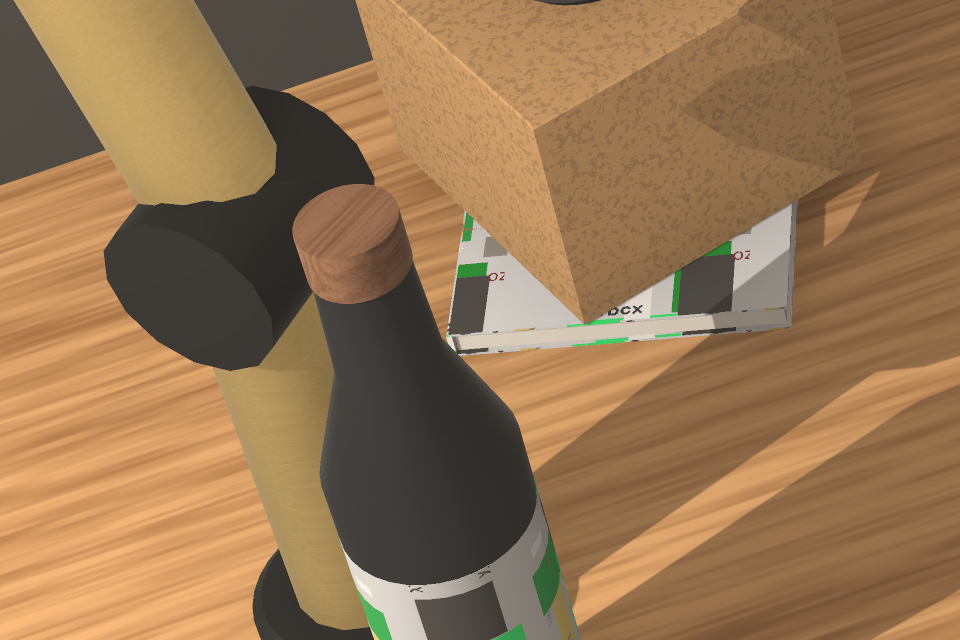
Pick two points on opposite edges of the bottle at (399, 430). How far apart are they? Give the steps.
Physical size: about 5.4 cm
Edges: (322, 453), (501, 400)
Size in pixels = sqrt((501 - 322)^2 + (453 - 400)^2) = 187 px
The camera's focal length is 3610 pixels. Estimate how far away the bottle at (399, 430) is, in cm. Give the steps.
Depth = focal length * physical size / size in pixels = 3610 * 5.4 / 187 = 104.2 cm
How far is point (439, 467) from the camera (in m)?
1.021
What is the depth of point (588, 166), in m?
1.222
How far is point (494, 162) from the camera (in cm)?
125.6
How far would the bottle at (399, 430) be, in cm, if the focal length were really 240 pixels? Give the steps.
Depth = focal length * physical size / size in pixels = 240 * 5.4 / 187 = 6.9 cm
